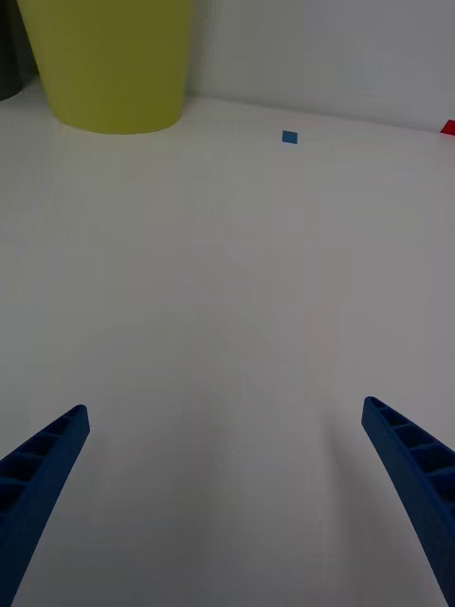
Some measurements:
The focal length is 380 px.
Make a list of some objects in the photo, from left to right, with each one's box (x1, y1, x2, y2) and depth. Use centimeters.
- yellow-green bucket: [18, 0, 191, 134]; 36.0 cm
- small blue square: [282, 130, 298, 144]; 46.2 cm

